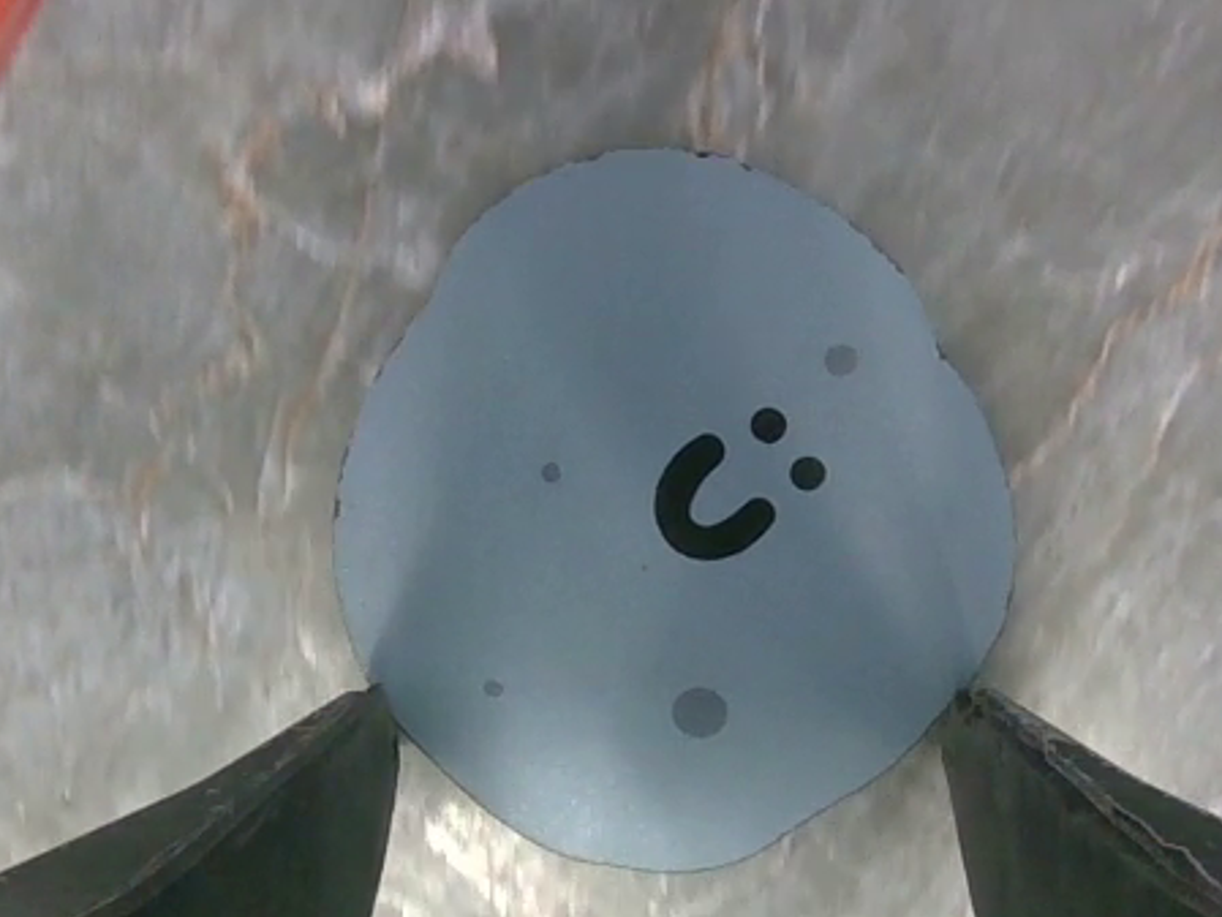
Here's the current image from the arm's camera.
### I'm wondering whether the blue-grey coaster is less wide than 110 millimetres. Yes or no?
yes

